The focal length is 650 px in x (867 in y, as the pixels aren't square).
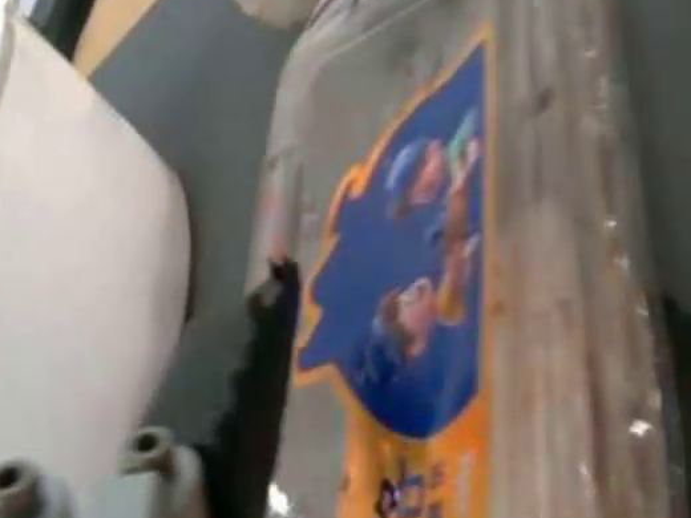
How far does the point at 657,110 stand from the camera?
0.500 ft

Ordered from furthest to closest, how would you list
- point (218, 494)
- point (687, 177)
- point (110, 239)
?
1. point (110, 239)
2. point (687, 177)
3. point (218, 494)

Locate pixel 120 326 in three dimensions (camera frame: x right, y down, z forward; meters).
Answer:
(-0.081, 0.019, 0.241)

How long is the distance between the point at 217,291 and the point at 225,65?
10.7cm

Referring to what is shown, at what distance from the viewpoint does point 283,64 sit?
286mm

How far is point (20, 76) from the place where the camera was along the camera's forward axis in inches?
9.41

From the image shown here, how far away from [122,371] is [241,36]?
15.7 centimetres

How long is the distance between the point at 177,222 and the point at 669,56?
0.202 m

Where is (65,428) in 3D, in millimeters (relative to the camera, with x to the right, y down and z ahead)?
(-93, 43, 221)

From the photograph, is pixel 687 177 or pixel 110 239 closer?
pixel 687 177

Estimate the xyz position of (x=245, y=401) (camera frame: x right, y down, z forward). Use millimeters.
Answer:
(-16, 17, 103)

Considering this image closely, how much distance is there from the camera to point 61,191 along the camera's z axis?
0.773 ft

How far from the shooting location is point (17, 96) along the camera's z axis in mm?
234

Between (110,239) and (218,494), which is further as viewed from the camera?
(110,239)

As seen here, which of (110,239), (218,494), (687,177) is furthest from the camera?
(110,239)

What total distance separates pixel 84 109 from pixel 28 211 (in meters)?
0.055

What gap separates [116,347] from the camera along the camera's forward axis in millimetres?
239

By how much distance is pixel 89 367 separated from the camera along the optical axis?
229mm

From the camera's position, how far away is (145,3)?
1.712 ft

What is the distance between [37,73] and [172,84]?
0.149m

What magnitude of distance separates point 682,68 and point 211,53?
0.265 metres

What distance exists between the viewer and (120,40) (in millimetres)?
516
